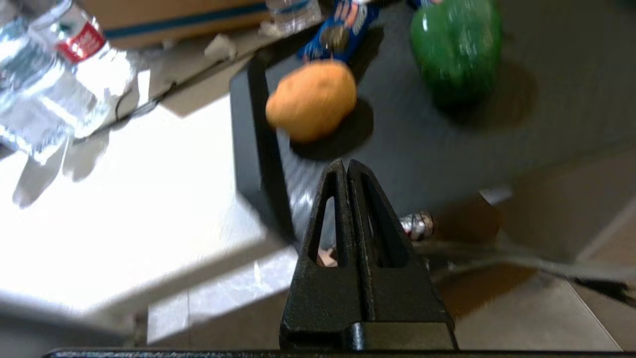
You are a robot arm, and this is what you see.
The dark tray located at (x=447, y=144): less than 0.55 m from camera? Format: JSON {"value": true}
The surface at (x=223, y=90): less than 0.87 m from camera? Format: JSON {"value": true}
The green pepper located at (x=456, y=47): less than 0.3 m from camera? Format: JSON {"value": true}
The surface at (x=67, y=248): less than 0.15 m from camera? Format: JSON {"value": false}
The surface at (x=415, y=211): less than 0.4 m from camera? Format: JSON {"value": true}
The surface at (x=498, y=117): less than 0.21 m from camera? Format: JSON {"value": false}
